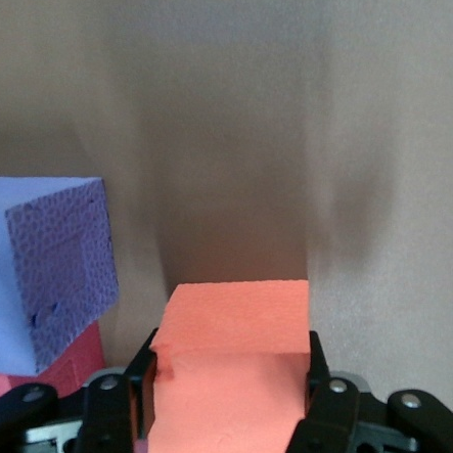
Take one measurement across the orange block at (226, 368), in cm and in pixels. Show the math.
Physical size ≈ 4.9 cm
Opposite edges: (157, 368), (308, 368)
Apparent size = 308 - 157 = 151 px
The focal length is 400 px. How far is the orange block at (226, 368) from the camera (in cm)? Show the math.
Distance = focal length · physical size / apparent size = 400 · 4.9 / 151 = 13.0 cm
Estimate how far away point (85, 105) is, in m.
0.17
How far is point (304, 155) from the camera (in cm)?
16.2
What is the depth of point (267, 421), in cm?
13.0
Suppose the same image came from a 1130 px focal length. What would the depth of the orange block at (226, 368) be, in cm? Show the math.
Distance = focal length · physical size / apparent size = 1130 · 4.9 / 151 = 36.7 cm
